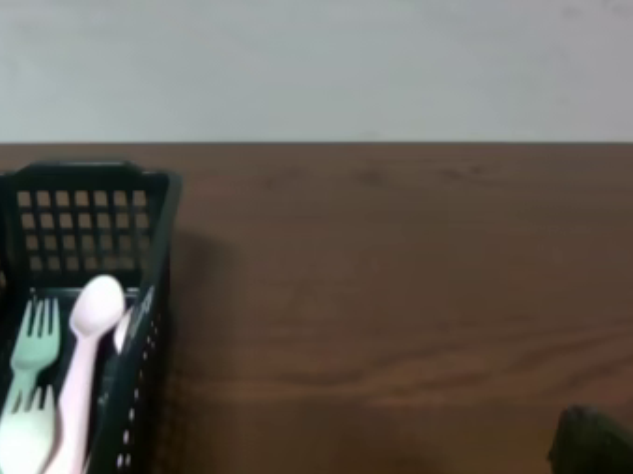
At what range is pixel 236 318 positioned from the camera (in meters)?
0.382

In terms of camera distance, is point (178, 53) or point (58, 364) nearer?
point (58, 364)

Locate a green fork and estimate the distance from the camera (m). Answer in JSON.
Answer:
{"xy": [34, 348], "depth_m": 0.329}

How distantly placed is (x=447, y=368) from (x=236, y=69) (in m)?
0.336

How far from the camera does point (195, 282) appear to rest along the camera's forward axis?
0.411 meters

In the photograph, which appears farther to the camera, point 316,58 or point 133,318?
point 316,58

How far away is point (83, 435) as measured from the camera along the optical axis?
0.920ft

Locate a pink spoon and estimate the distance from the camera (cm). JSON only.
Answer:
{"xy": [84, 387], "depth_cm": 29.9}

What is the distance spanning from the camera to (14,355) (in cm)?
32.4

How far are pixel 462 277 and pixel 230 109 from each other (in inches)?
10.81

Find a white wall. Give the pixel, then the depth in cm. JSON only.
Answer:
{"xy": [269, 4], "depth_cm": 51.9}

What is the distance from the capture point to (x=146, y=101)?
56.1 centimetres

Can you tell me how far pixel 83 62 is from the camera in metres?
0.536

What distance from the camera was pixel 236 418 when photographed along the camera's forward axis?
1.032ft

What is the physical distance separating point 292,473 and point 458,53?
40.9cm

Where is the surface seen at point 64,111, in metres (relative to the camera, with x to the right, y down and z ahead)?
(-0.243, -0.122, 0.562)

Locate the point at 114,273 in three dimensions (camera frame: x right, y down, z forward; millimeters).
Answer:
(-128, 23, 375)

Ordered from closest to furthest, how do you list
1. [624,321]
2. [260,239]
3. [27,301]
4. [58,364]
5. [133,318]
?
[133,318], [58,364], [27,301], [624,321], [260,239]

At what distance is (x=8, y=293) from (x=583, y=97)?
52.3cm

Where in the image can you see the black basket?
[146, 265]

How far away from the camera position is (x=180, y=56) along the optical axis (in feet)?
1.770
